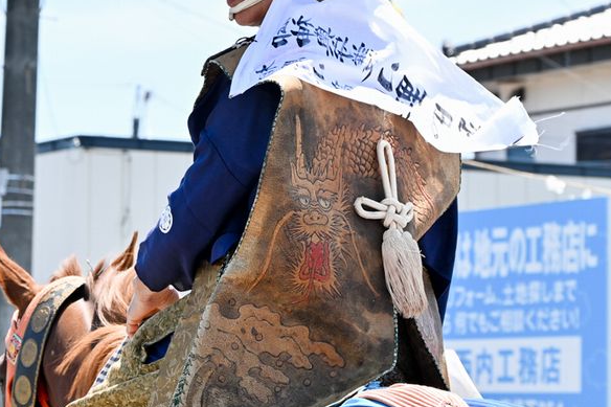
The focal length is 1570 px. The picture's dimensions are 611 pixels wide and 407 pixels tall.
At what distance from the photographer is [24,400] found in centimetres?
505

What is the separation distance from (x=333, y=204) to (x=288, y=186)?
12cm

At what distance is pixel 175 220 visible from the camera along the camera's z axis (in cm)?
380

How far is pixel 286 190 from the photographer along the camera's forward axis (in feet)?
11.9

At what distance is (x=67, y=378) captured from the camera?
4.92 meters

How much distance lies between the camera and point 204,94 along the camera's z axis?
3.91m

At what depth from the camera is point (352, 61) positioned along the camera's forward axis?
380 cm

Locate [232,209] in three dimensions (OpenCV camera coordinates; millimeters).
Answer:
(-174, 15, 3748)

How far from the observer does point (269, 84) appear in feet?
12.1

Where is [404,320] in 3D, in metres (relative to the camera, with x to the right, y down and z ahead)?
(0.24, 0.28, 3.80)

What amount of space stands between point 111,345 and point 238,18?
4.08ft

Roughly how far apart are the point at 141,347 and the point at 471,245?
9.85m

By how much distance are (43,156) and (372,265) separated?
15987 millimetres

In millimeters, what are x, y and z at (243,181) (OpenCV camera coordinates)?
(-146, -52, 3684)

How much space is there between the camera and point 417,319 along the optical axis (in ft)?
12.4

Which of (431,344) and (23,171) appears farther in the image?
(23,171)

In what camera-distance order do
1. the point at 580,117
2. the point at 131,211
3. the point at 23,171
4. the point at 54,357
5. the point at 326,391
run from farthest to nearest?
the point at 580,117
the point at 131,211
the point at 23,171
the point at 54,357
the point at 326,391

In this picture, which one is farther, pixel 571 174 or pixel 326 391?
pixel 571 174

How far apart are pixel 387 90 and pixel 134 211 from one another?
15.0 m

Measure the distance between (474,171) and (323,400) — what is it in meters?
16.2

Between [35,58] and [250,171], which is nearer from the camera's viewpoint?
[250,171]

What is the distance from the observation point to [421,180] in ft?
12.7

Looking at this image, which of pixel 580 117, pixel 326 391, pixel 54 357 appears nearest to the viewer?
pixel 326 391
